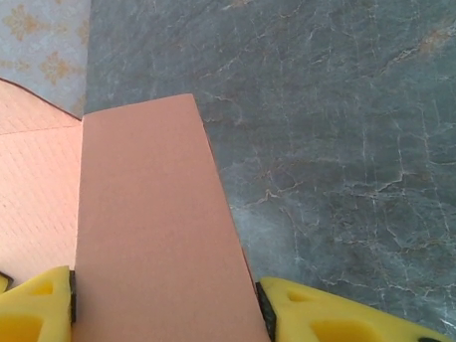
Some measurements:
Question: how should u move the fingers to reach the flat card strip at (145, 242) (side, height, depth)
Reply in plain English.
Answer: 0.008 meters left, 0.012 meters up and 0.004 meters forward to reach the flat card strip at (145, 242).

